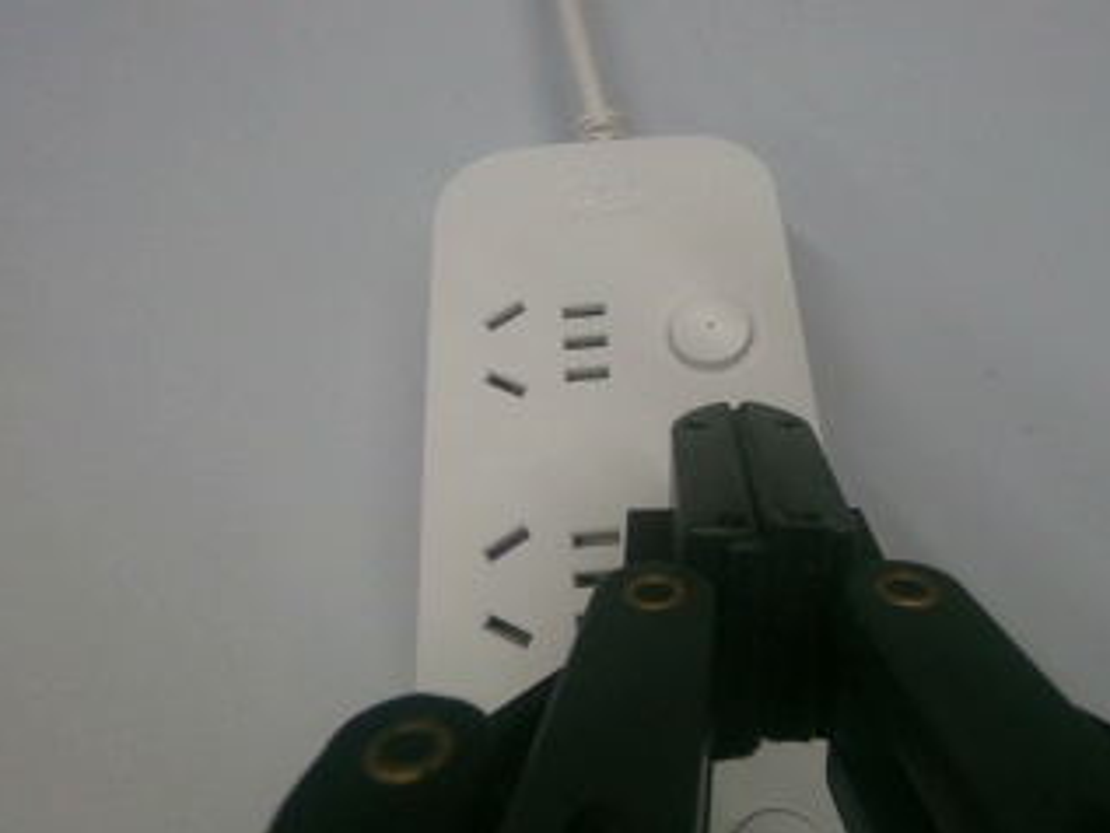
In reality, the round white button is 14 mm wide.
The camera sees the strip at a depth of 135 mm.
The distance of the strip at (614, 316) from the round white button at (709, 327) is about 17 mm.
